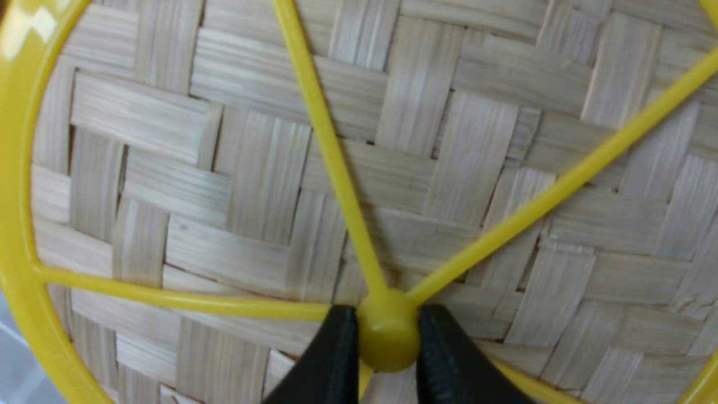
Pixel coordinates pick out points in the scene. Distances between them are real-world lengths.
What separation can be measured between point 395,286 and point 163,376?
77 mm

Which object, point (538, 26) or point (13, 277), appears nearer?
point (538, 26)

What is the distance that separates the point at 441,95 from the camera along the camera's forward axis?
114 millimetres

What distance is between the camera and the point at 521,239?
4.84 inches

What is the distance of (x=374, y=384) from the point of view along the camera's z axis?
133 mm

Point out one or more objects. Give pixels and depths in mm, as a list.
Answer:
- lid (252, 224): 125 mm

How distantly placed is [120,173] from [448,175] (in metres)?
0.082

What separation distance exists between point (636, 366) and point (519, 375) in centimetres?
3.3

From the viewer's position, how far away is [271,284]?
0.128m

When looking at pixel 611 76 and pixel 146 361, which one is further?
pixel 146 361

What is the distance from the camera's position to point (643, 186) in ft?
0.393

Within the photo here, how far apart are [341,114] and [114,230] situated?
69 mm

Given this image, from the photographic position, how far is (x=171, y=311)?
0.139m

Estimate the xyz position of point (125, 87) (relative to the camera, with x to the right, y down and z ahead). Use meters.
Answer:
(-0.059, -0.030, 0.123)

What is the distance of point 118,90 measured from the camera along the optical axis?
4.86 inches

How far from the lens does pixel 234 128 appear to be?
12.0cm

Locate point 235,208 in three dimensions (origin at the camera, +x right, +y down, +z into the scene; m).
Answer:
(-0.033, -0.001, 0.124)
